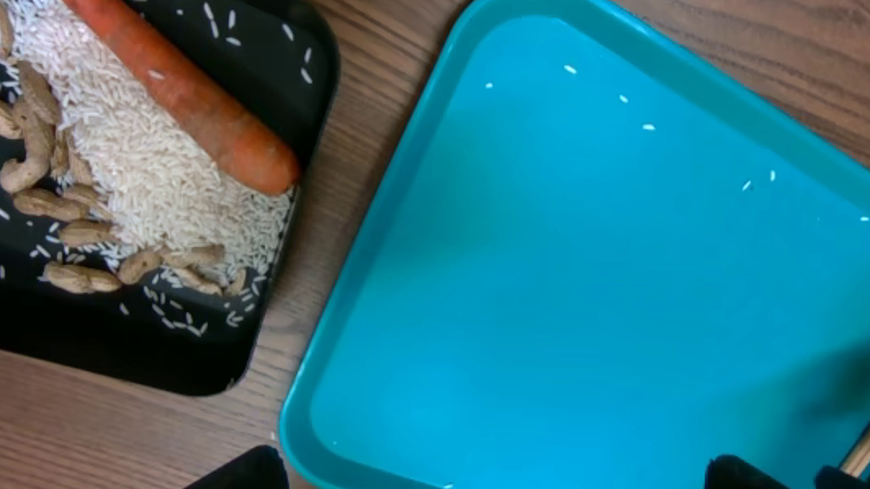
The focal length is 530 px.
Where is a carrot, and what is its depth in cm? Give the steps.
Pixel: (251, 152)
Edge pixels: (160, 104), (195, 65)
Span in the image = √((195 - 160)² + (104 - 65)²) = 52 px
Actual span ≈ 2.2 cm
Depth = focal length · actual span / span in the image = 530 · 2.2 / 52 = 22.4 cm
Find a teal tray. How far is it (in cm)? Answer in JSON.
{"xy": [646, 293], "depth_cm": 31.5}
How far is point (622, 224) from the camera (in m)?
0.297
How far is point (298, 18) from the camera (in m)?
0.236
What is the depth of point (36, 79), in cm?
22.1
